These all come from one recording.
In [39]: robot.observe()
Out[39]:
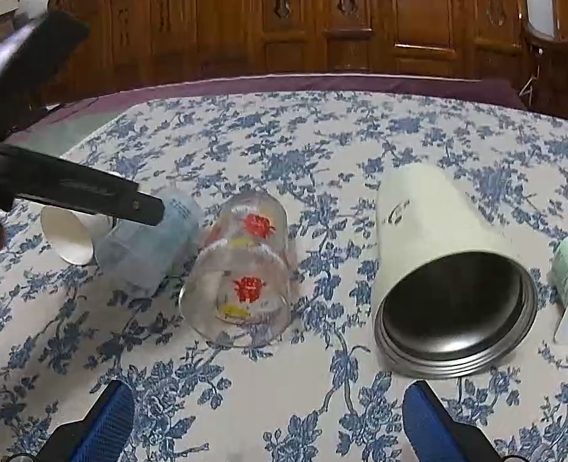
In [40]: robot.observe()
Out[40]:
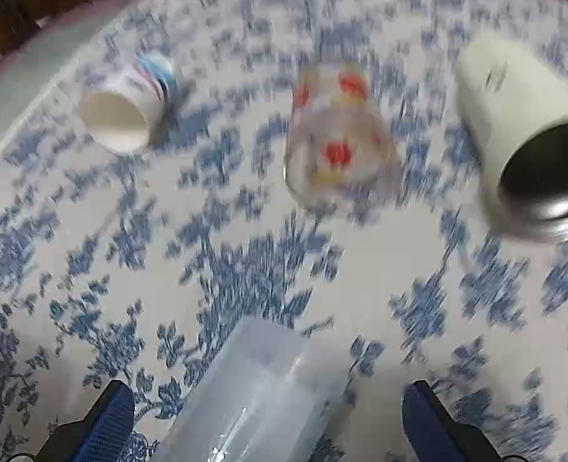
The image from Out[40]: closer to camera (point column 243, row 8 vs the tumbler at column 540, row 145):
The tumbler at column 540, row 145.
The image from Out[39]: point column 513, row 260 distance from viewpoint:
15.7cm.
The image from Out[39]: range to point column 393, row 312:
20.7cm.
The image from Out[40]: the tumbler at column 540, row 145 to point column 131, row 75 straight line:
30.9cm.
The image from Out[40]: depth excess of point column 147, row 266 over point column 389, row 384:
6.9cm.
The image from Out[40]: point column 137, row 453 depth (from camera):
16.7cm.
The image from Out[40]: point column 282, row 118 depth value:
30.3cm.
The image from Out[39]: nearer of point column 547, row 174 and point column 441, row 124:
Point column 547, row 174.
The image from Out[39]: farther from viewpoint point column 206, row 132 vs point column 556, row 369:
Point column 206, row 132.
